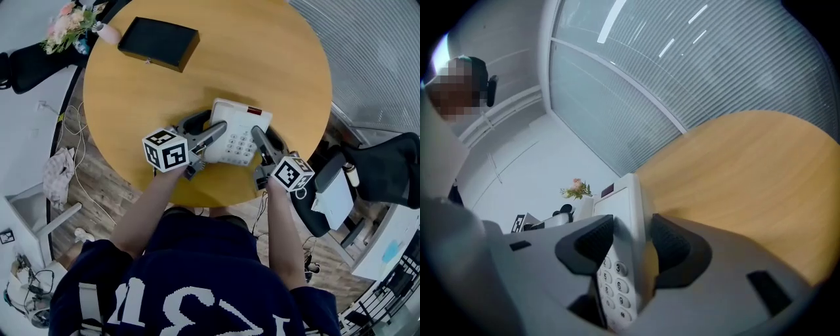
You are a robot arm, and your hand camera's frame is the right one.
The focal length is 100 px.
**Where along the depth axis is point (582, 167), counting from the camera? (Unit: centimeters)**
147.8 cm or so.

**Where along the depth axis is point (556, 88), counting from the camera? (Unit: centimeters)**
93.5 cm or so.

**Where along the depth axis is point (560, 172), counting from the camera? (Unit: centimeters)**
131.5 cm or so.

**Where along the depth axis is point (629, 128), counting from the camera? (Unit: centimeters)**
81.9 cm or so.

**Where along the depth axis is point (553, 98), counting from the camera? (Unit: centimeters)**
111.5 cm or so.

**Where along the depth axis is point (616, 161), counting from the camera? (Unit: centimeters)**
126.6 cm or so.

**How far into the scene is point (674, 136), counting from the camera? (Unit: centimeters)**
64.8 cm or so.

